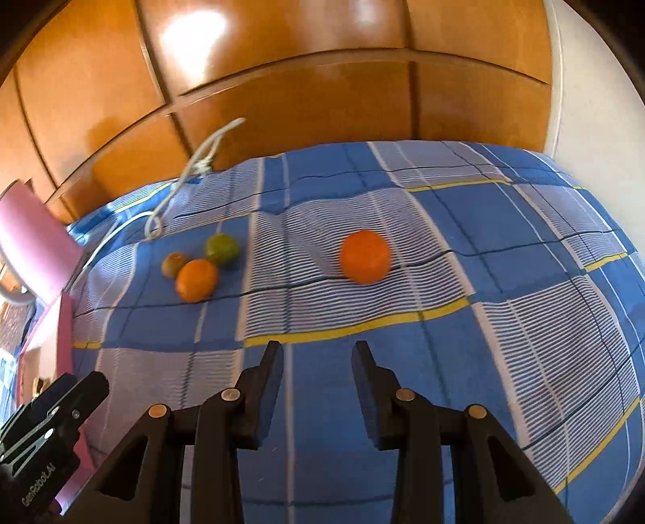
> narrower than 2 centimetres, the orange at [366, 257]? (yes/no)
No.
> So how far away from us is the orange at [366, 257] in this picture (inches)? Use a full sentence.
The distance between the lens and the orange at [366, 257] is 6.6 inches.
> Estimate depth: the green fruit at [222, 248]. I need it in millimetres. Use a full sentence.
The camera is separated from the green fruit at [222, 248] by 210 millimetres.
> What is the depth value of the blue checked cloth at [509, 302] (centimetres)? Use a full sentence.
The camera is separated from the blue checked cloth at [509, 302] by 14.6 centimetres.
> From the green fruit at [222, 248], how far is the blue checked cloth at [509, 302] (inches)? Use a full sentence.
Between the green fruit at [222, 248] and the blue checked cloth at [509, 302], the distance is 9.6 inches.
